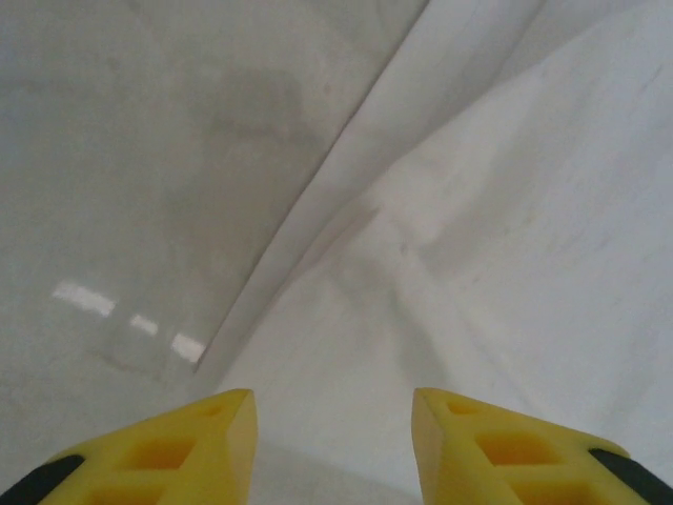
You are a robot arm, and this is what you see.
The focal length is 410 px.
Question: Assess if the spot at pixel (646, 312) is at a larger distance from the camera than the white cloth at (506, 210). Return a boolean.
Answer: True

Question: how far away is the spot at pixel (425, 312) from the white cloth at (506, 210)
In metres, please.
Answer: Around 0.044 metres.

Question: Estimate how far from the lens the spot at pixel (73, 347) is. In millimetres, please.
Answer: The camera is 125 millimetres from the spot at pixel (73, 347).

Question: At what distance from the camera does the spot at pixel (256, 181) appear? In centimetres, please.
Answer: I'd say 12.0 centimetres.

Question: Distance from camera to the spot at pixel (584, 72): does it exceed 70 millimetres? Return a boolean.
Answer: True

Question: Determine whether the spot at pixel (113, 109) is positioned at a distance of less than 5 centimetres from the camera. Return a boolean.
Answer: False

